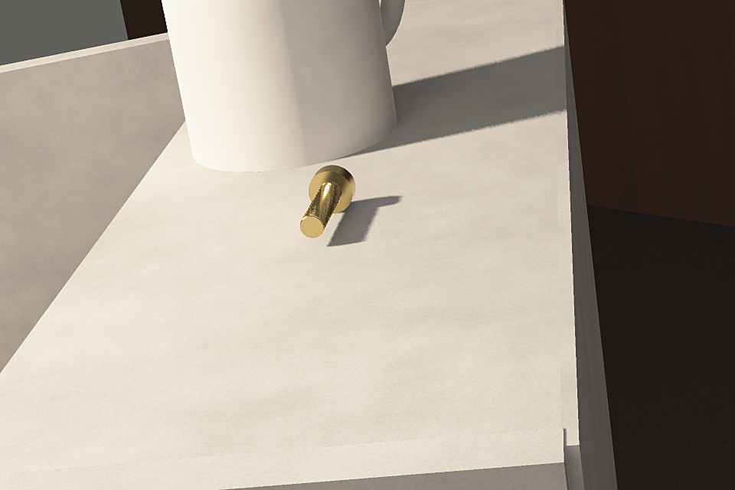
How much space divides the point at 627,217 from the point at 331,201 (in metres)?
4.136

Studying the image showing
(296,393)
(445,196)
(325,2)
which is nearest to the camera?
(296,393)

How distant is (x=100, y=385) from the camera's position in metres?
0.426

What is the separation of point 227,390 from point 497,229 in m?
0.120

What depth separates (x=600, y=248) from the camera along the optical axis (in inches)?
172.63

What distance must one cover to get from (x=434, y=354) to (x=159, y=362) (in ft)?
0.259

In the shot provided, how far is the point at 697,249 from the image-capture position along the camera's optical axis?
168.24 inches

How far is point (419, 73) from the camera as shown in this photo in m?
0.684

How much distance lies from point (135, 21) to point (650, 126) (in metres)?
2.296

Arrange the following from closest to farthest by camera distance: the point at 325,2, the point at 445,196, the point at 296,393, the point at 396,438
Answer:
1. the point at 396,438
2. the point at 296,393
3. the point at 445,196
4. the point at 325,2

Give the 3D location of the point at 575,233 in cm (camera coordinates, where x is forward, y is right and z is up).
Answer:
(53.1, 7.1, 0.4)

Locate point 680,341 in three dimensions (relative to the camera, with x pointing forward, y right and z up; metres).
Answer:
(3.753, 0.753, -0.233)

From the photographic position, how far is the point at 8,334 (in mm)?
868

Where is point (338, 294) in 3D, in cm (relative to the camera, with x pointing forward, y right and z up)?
(46.1, -0.8, -1.5)

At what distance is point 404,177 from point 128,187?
0.336 meters

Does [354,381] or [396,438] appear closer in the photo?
[396,438]

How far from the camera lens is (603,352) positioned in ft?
12.342

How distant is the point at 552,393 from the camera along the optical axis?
38.0 centimetres

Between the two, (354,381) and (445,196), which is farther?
(445,196)

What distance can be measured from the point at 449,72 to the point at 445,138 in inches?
3.78

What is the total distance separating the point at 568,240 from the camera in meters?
0.473

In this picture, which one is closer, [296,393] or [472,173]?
[296,393]

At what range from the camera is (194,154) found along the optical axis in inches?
24.05
